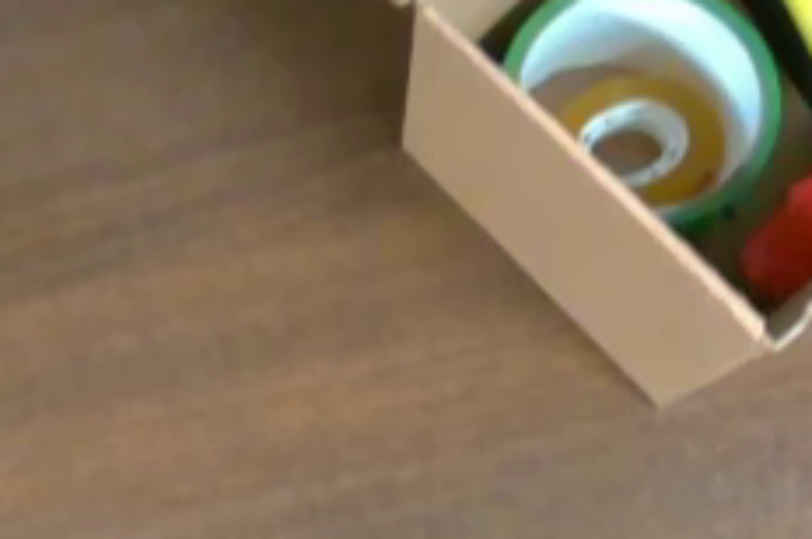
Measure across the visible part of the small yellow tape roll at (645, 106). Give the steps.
Real size ≈ 5.5 cm
Edges: (602, 81), (716, 184)
Apparent size = sqrt((716 - 602)^2 + (184 - 81)^2) = 154 px
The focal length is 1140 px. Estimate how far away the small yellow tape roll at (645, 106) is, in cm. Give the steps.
Depth = focal length * real size / apparent size = 1140 * 5.5 / 154 = 40.7 cm
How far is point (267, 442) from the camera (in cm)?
40.7
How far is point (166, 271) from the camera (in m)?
0.422
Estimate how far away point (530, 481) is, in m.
0.399
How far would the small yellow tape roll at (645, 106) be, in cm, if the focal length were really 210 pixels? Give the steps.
Depth = focal length * real size / apparent size = 210 * 5.5 / 154 = 7.5 cm
